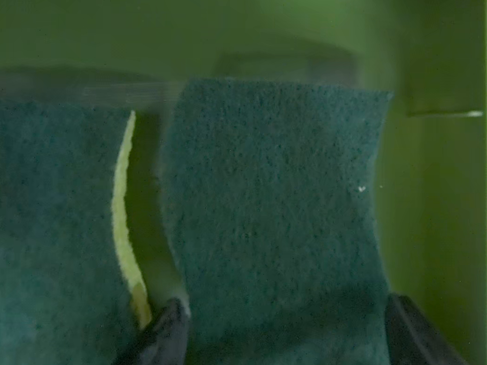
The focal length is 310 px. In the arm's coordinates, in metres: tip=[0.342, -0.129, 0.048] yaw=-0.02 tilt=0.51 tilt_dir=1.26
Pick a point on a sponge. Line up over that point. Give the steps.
Sponge: at (4, 254)
Going straight down, the gripper lands at: (280, 275)
Error right in the image ≈ -0.080 m
Error up in the image ≈ 0.020 m
Image right, in the arm's axes = (cos(yaw), sin(yaw)) = (cos(-0.02), sin(-0.02)) = (1.000, -0.020)
Image up, in the arm's axes = (-sin(yaw), cos(yaw)) = (0.020, 1.000)
Move = error right × image right + error up × image up = -0.080 × (1.000, -0.020) + 0.020 × (0.020, 1.000) = (-0.080, 0.022) m
New position = tip + move = (0.342, -0.129) + (-0.080, 0.022) = (0.262, -0.107) m
Distance to move = √((-0.080)² + 0.022²) = 0.083 m
Lined up already (within 0.02 m)? 0.083 ≥ 0.02, so no
